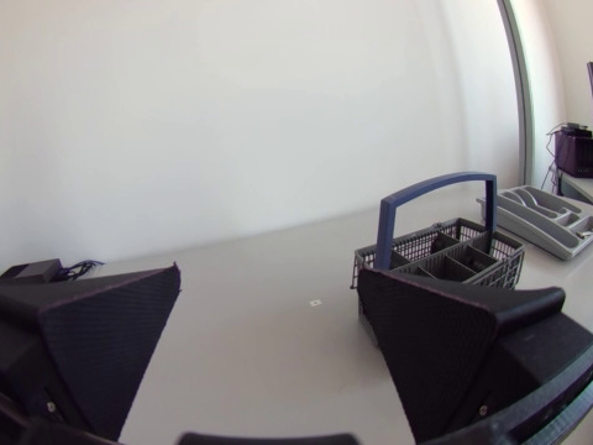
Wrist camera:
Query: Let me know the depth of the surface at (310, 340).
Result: Roughly 38.8 cm.
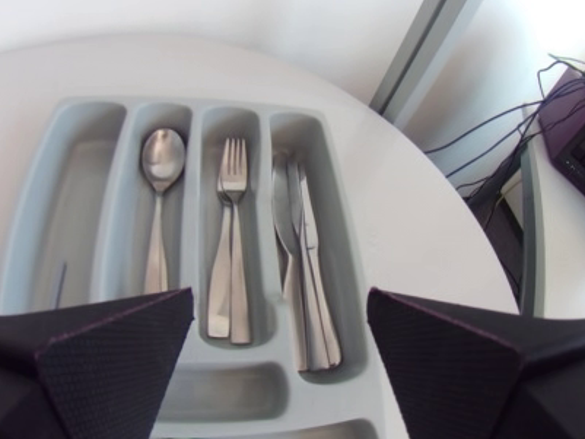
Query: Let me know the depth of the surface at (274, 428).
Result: Roughly 18.4 cm.
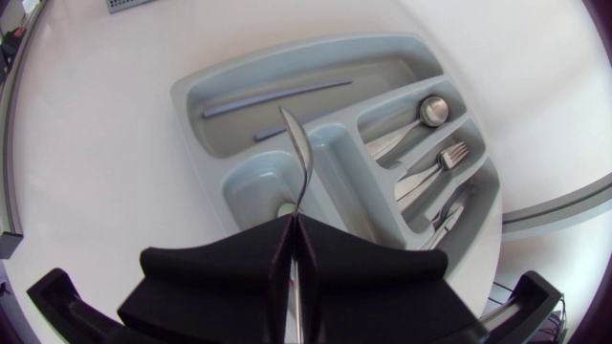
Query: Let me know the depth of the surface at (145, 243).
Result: Roughly 13.8 cm.
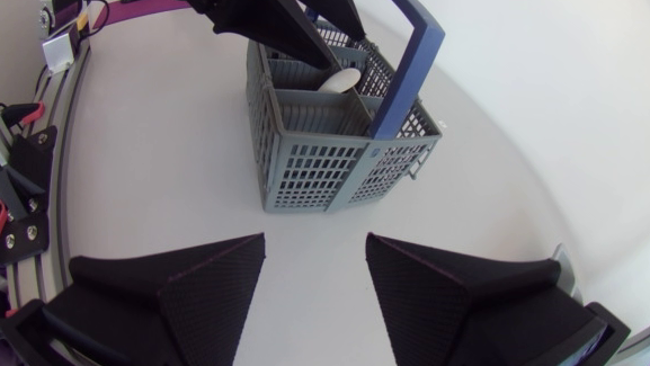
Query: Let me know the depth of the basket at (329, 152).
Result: Roughly 19.2 cm.
